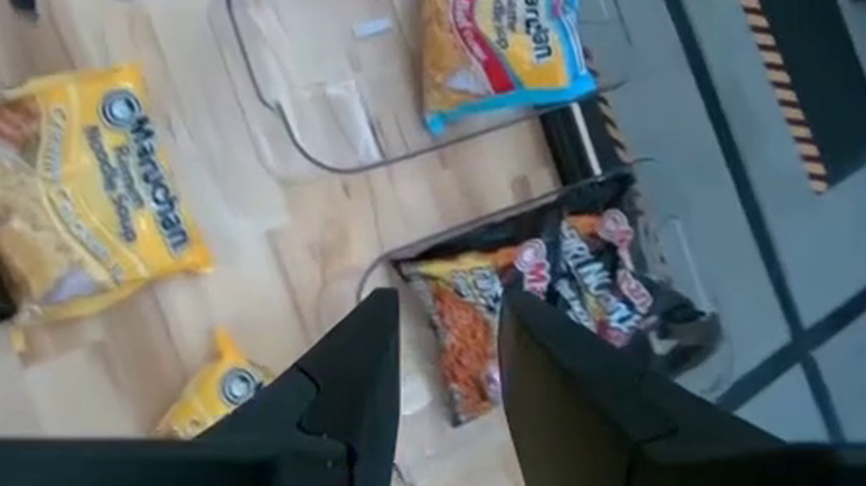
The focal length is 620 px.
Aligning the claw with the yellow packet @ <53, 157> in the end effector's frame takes 19 cm to the left and 3 cm down.
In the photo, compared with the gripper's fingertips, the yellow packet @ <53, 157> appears higher.
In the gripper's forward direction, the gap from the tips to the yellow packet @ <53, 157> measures 21 cm.
